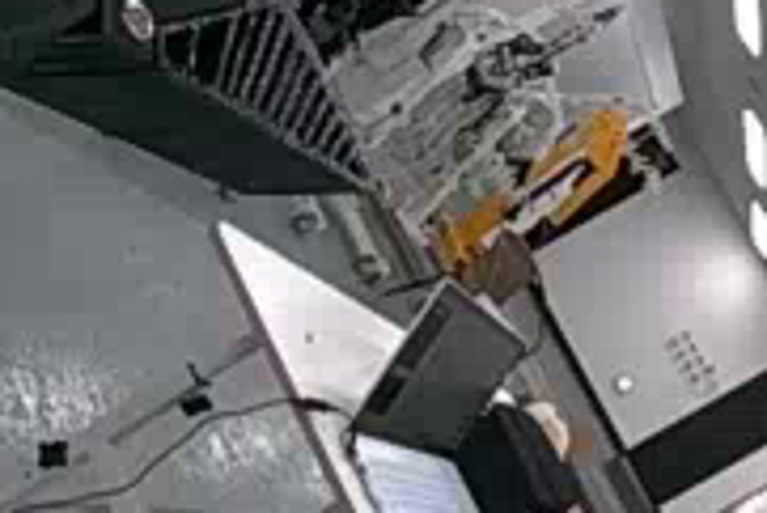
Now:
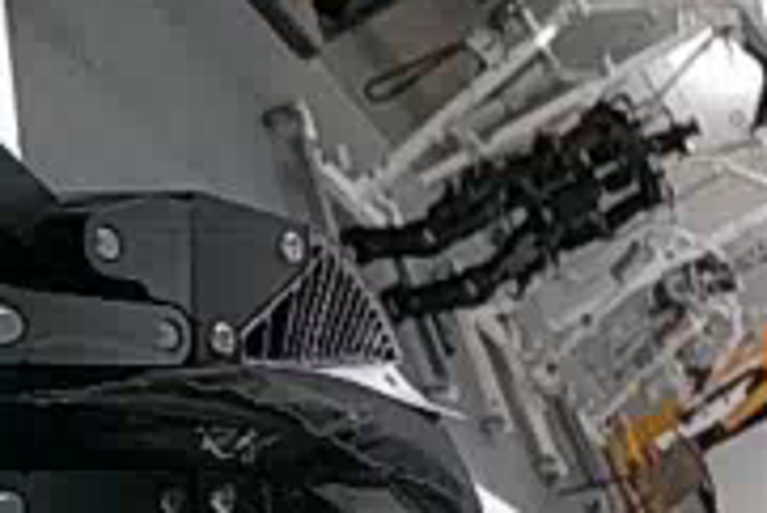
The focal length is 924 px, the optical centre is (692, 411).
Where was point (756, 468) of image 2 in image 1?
[586, 266]
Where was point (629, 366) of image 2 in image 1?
[447, 160]
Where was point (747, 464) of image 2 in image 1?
[577, 262]
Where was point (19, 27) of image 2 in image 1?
out of view
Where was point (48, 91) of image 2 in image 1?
out of view
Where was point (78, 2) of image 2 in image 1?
out of view
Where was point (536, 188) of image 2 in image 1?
out of view
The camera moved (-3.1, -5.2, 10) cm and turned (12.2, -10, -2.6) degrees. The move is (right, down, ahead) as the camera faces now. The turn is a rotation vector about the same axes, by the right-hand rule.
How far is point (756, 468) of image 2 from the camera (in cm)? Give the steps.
In image 1: (586, 266)
Lens distortion: small
Without the rotation = (586, 266) rotated by (-12.2, 10, 2.6) degrees = (751, 464)
Disparity in x = 751 - 756 = -5 px, too small to triangulate
Estimated depth ≈ 929.2 cm
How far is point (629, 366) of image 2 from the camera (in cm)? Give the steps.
In image 1: (447, 160)
Lens distortion: small
Without the rotation = (447, 160) rotated by (-12.2, 10, 2.6) degrees = (626, 361)
Disparity in y = 361 - 366 = -5 px, too small to triangulate
Estimated depth ≈ 574.2 cm
